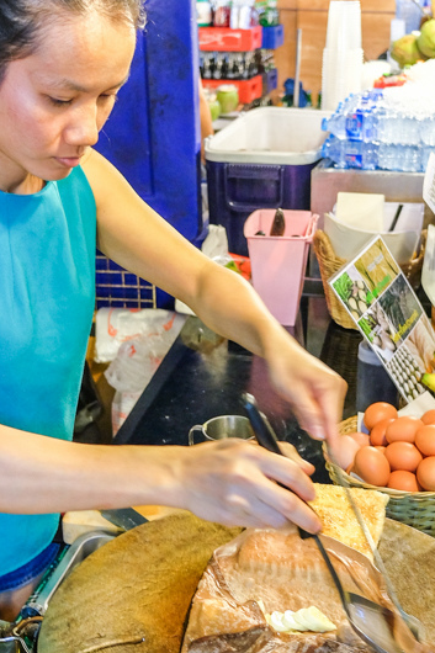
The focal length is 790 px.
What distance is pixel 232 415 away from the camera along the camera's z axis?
1.73m

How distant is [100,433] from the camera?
2872 mm

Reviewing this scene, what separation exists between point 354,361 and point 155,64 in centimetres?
113

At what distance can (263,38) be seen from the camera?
6529 mm

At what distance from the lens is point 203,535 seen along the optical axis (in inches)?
50.5

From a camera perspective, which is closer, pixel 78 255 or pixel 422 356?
pixel 78 255

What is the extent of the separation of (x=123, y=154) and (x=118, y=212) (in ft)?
4.01

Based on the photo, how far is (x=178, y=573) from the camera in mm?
1186

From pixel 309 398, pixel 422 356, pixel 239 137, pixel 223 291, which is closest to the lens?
pixel 309 398

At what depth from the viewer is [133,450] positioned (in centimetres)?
91

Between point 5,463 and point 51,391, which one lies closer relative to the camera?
point 5,463

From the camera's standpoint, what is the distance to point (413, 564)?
120 cm

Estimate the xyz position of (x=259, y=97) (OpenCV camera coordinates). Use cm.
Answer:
(32, -176, 614)

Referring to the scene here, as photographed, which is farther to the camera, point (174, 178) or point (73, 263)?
point (174, 178)

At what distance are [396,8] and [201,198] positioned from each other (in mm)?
4595

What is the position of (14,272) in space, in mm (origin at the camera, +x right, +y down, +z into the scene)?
(-313, -82, 1227)

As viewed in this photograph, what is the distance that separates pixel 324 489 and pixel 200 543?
9.1 inches

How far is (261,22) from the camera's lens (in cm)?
656

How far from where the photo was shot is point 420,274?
2.35 meters

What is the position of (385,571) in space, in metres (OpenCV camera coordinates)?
(0.24, 0.35, 1.13)

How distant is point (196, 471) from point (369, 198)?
184 centimetres

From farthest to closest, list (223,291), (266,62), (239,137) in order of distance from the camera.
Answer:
(266,62) → (239,137) → (223,291)

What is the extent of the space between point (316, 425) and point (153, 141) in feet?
5.48
